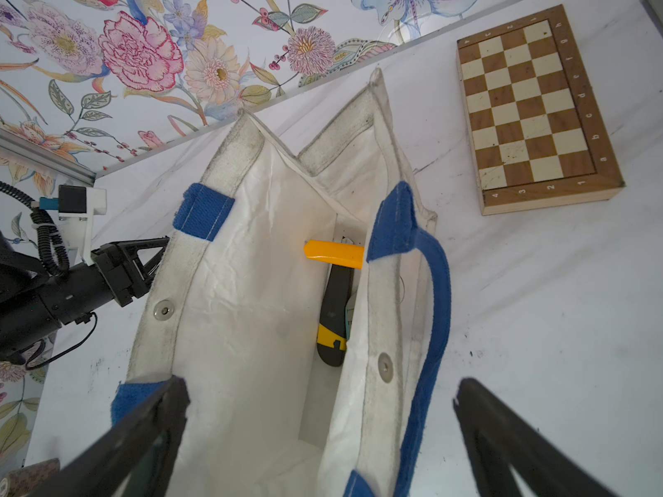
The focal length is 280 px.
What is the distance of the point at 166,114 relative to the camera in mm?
598

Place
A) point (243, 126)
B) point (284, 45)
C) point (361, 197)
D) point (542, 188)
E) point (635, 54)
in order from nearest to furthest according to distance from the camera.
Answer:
point (243, 126) → point (361, 197) → point (542, 188) → point (635, 54) → point (284, 45)

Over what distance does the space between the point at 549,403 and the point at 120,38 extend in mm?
775

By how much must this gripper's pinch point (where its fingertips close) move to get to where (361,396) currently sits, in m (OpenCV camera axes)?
(0.021, 0.033, 0.069)

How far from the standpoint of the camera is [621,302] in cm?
28.9

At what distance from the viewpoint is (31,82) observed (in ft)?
1.686

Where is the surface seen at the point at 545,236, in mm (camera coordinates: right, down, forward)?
(242, -13, 324)

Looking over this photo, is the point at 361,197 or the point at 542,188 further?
the point at 542,188

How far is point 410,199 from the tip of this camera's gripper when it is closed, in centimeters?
10.5

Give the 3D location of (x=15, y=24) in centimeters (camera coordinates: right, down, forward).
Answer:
(-52.4, -34.5, 42.3)

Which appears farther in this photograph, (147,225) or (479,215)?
(147,225)

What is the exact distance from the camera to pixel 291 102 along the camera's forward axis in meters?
0.526

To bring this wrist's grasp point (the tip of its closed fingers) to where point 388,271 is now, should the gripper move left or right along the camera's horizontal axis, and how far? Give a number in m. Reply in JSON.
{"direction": "right", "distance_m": 0.034}

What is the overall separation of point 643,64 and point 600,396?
35.1cm

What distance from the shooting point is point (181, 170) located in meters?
0.602

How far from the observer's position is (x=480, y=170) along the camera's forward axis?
33.8 centimetres

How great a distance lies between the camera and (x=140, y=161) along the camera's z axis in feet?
2.196

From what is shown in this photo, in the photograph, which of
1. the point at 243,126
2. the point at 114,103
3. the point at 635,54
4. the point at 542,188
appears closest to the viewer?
the point at 243,126

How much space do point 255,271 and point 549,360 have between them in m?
0.312

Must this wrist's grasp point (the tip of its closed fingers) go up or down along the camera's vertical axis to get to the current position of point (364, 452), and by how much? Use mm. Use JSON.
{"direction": "down", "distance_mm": 56}

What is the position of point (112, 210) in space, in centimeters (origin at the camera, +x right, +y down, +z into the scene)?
(-54.0, -8.8, 66.0)

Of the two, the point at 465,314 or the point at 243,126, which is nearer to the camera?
the point at 243,126

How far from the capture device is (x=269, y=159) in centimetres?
23.7

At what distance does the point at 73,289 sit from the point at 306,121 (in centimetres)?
41.0

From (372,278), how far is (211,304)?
0.165 m

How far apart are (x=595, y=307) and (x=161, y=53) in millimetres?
720

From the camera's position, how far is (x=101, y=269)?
319 millimetres
